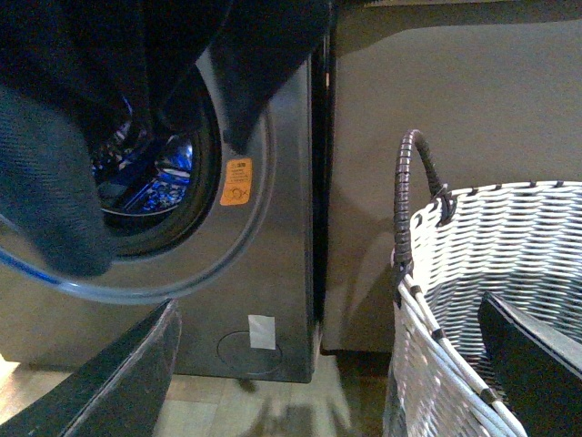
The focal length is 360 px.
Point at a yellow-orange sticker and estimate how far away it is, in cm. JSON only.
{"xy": [236, 181], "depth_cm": 45.6}
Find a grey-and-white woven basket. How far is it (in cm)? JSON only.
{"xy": [508, 264], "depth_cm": 45.6}
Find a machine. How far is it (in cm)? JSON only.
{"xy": [282, 228], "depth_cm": 48.0}
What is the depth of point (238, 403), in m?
0.646
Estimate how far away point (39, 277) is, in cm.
58.6
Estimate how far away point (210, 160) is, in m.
0.450
